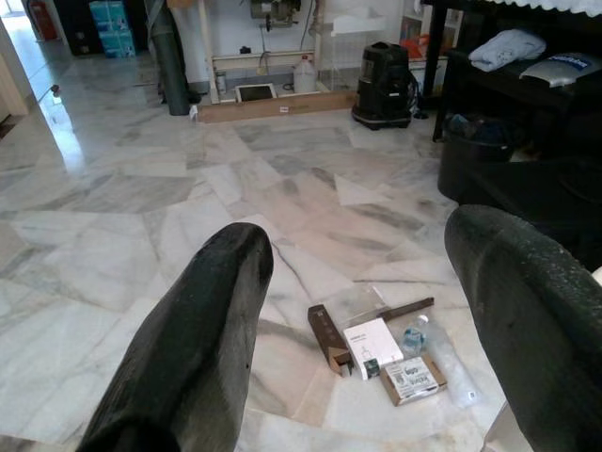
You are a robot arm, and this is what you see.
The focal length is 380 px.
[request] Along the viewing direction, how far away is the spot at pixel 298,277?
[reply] 115.3cm
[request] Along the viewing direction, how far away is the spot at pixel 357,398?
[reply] 84.2cm
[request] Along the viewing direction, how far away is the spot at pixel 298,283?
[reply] 113.1cm
